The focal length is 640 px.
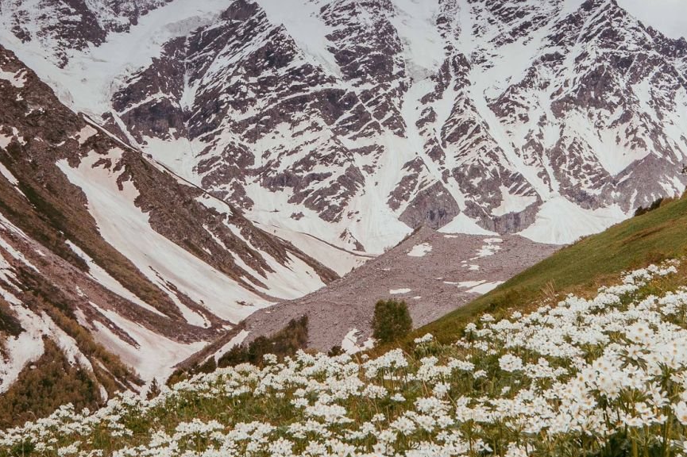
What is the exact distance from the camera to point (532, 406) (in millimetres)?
7747

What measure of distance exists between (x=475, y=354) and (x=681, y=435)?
23.4ft

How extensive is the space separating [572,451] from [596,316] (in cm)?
609

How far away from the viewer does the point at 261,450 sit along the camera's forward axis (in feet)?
31.4

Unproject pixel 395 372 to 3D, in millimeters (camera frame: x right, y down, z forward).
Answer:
(1186, 3178, 14016)

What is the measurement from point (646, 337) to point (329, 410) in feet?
15.5

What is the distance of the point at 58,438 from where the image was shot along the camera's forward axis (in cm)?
1611

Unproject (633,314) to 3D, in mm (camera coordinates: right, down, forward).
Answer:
(5526, 1645, 11952)

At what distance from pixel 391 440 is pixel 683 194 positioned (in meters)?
68.0

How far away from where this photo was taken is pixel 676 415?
482cm

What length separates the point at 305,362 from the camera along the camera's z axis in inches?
657

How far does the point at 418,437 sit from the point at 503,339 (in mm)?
4913

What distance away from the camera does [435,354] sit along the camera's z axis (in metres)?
16.5

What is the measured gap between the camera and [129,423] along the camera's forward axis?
16.0m

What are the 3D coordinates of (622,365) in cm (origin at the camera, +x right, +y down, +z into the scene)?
(378, 186, 851)

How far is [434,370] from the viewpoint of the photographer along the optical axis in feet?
38.8

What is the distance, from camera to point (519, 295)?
38.7 metres
